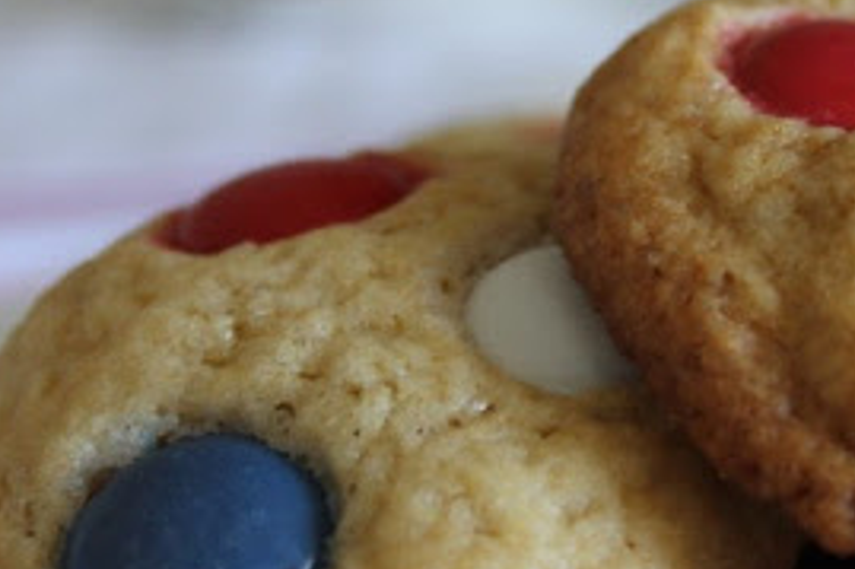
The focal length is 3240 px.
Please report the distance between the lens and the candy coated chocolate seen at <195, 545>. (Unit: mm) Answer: 168 millimeters
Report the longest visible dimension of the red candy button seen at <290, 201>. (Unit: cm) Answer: 1.6 centimeters
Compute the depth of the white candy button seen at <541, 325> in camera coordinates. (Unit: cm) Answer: 18.0 centimeters
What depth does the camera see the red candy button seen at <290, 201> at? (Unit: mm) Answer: 191 millimeters
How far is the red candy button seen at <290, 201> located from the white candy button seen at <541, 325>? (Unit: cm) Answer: 2.0 centimeters
